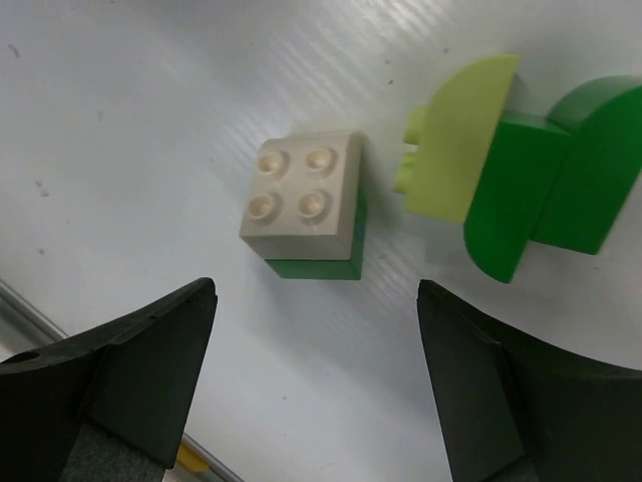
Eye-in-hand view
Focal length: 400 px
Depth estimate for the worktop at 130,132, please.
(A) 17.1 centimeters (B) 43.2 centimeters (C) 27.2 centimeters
A
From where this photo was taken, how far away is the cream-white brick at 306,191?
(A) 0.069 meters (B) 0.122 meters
B
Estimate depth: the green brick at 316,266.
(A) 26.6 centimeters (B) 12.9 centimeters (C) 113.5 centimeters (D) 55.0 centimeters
B
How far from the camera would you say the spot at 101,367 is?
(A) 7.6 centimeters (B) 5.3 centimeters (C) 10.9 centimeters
A
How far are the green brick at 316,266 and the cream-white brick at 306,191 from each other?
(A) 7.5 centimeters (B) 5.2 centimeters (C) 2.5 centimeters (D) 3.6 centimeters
C
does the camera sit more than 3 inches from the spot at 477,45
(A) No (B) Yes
B
